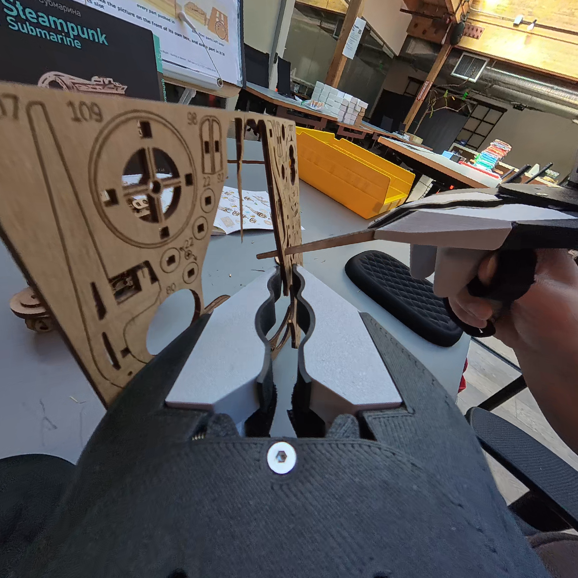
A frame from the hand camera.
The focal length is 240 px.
**What's the camera depth reading for the spot at [77, 152]? Tell me briefly.**
Maybe 44 millimeters.

**I'd like the distance from the camera to the thin wooden stick at [328, 245]. Tell me briefly.**
148 millimeters, roughly.

**Give me the direct distance from the thin wooden stick at [328, 245] to the spot at [256, 69]. Tell me briefly.**
Approximately 3442 millimeters.

**Could you figure out which of the spot at [311, 186] and the spot at [517, 10] is farther away? Answer in a sentence.**
The spot at [517, 10] is the farther one.

**Tell me the distance from the viewpoint to the spot at [271, 447]. Tell me briefly.**
About 52 millimeters from the camera.

